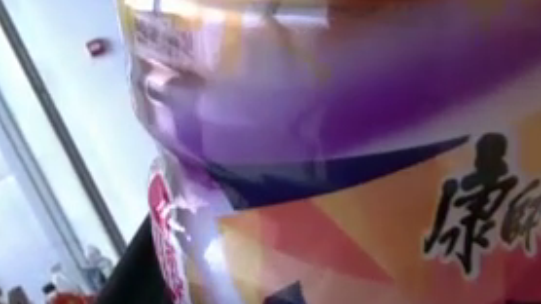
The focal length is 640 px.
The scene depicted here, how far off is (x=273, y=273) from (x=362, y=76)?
0.024m

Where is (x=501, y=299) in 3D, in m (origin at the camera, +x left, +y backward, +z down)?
(-0.026, -0.070, 0.017)

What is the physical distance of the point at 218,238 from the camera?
0.071m

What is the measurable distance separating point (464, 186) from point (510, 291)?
16mm

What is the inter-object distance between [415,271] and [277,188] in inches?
0.68

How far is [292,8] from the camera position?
0.058 metres

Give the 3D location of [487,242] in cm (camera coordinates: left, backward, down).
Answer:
(-2.3, -6.6, 1.0)

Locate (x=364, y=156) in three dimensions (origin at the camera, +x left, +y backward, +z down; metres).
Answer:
(-0.009, -0.062, 0.001)

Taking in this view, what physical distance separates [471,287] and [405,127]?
21 millimetres

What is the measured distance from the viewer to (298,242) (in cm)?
6.7

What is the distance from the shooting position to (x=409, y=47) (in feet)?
0.188

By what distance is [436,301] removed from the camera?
0.068 m

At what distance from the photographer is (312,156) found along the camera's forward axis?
6.3 cm

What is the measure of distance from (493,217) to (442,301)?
0.43 inches

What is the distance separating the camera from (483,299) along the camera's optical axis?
6.9cm

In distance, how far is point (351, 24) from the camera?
0.057 metres

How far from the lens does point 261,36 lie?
0.196ft
